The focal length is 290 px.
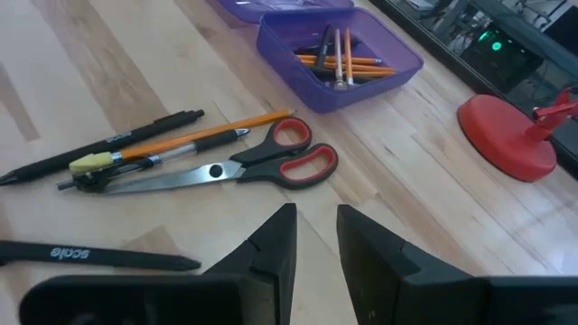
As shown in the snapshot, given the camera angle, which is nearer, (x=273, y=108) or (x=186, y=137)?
(x=186, y=137)

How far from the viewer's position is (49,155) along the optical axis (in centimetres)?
20.1

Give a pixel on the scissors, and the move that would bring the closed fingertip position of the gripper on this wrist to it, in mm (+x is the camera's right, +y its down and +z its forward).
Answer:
(244, 167), offset (-50, -16, 138)

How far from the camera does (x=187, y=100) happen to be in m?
0.272

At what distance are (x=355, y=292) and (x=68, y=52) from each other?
1.008 feet

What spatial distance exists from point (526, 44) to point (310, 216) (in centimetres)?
293.6

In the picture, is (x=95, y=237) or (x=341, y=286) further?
(x=341, y=286)

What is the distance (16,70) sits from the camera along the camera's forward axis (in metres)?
0.229

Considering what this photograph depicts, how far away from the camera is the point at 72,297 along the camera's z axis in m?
0.035

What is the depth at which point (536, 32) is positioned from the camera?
2.276m

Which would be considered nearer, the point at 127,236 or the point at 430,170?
the point at 127,236

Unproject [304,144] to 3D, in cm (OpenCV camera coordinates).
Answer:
(1.3, -1.9, 27.8)

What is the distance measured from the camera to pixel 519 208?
0.360 metres

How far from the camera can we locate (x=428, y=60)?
0.521 meters

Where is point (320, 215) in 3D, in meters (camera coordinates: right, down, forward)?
(0.025, 0.043, 0.252)

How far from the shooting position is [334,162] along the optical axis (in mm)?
278

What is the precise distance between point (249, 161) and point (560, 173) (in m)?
0.498

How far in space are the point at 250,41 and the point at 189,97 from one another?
0.436 ft
